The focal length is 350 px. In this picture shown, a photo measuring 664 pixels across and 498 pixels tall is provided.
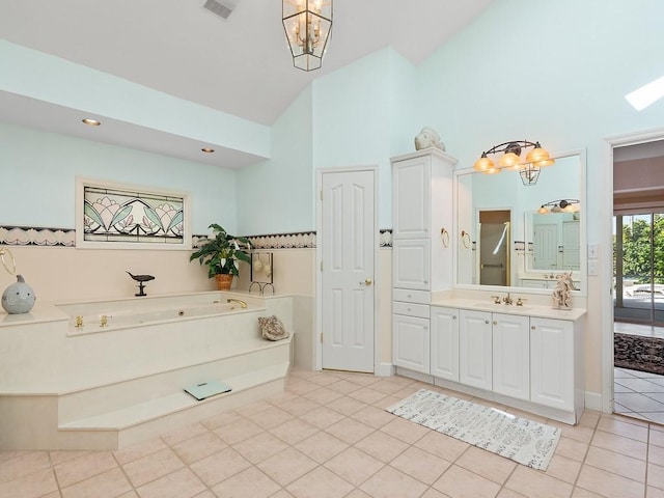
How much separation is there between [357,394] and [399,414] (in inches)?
20.2

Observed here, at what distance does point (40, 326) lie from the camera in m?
2.41

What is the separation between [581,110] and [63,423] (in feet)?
14.7

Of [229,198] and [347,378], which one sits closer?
[347,378]

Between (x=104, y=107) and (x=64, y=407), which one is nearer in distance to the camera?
(x=64, y=407)

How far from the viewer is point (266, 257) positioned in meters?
4.43

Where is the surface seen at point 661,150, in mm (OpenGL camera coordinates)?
(2917, 868, -3137)

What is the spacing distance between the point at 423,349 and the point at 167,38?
363 centimetres

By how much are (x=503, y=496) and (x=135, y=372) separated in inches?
98.6

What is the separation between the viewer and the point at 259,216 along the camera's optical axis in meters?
4.65

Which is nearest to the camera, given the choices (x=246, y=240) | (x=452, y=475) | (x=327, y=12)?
(x=452, y=475)

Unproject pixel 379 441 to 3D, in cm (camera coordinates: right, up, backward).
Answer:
(32, -129, -238)

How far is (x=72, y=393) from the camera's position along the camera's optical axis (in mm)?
2281

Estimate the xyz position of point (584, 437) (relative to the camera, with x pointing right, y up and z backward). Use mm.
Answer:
(1730, -1289, -2426)

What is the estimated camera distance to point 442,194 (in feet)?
11.6

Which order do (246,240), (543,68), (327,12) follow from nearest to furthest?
(327,12)
(543,68)
(246,240)

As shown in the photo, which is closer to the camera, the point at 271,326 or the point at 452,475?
the point at 452,475

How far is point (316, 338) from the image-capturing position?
3.84 metres

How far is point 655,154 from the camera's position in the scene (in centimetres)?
316

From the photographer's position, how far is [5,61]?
2.73 meters

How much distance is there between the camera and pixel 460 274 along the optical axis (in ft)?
12.0

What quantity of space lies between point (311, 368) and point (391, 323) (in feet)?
3.30

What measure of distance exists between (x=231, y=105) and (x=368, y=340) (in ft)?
9.87
